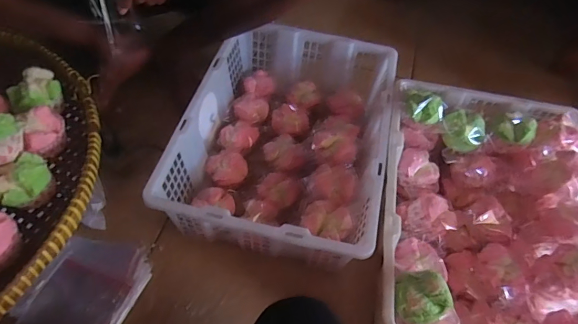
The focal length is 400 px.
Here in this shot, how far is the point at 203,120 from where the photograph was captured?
2.432 ft

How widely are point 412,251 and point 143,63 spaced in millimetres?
654

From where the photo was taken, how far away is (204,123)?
75.2 centimetres

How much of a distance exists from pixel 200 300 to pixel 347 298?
241mm

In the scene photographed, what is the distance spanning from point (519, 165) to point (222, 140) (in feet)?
1.85

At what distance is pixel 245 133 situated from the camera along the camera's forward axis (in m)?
0.79

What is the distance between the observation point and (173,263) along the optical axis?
69.4cm

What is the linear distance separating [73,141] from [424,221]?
0.58 meters

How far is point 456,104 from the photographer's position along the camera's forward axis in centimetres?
76.5

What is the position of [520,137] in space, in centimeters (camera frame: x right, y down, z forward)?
(40.5, -4.3, 69.9)

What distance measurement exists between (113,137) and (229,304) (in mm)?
398

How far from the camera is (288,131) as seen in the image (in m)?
0.82

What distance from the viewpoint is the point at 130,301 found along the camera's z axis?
0.63m

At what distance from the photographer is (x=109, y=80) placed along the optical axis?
0.85 metres

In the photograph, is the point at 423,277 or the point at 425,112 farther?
the point at 425,112

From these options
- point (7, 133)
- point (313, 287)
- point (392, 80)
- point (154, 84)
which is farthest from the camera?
point (154, 84)

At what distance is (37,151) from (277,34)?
1.660 feet

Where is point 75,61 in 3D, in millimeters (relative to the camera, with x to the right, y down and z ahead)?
(-446, -212, 835)

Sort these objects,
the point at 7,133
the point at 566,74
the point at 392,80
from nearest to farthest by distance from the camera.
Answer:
the point at 7,133, the point at 392,80, the point at 566,74

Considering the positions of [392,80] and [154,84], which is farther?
[154,84]

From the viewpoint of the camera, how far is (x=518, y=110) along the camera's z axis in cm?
74.5

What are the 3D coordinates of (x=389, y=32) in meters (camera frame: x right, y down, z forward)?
(0.291, -0.374, 1.152)

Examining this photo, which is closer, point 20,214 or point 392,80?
point 20,214
